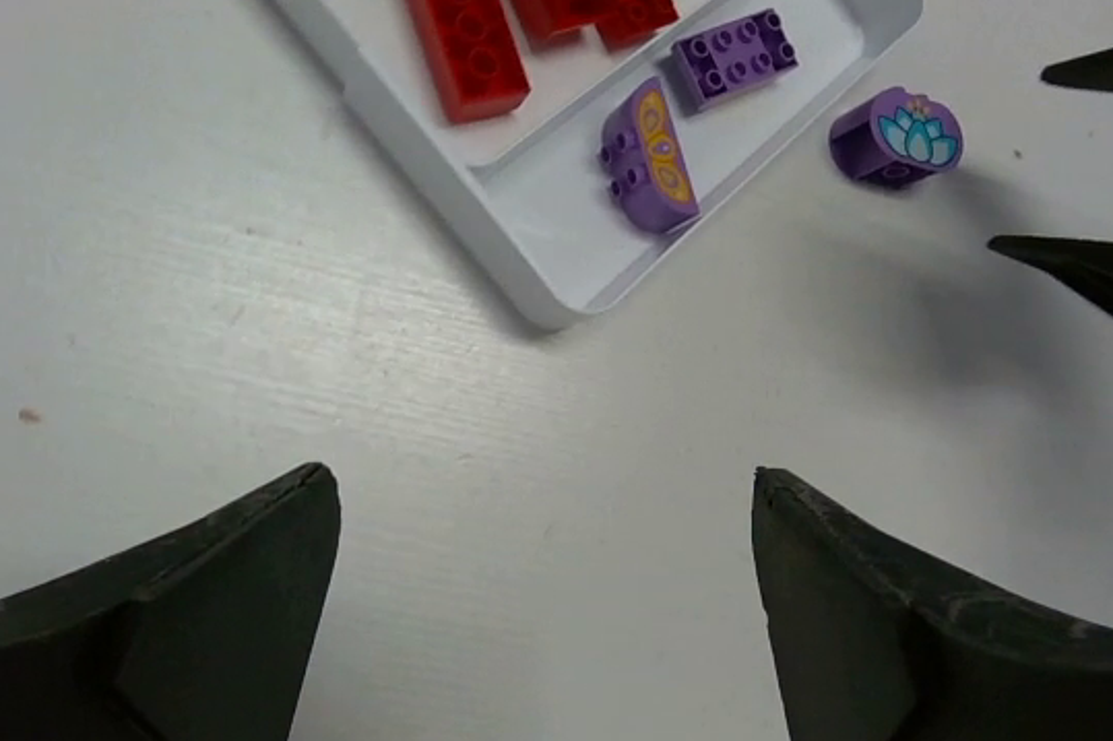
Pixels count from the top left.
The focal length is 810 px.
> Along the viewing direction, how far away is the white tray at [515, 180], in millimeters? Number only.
358
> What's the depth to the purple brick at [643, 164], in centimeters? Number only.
35.1
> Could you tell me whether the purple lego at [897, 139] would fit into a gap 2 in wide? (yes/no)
no
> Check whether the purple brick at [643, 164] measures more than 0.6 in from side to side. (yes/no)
yes
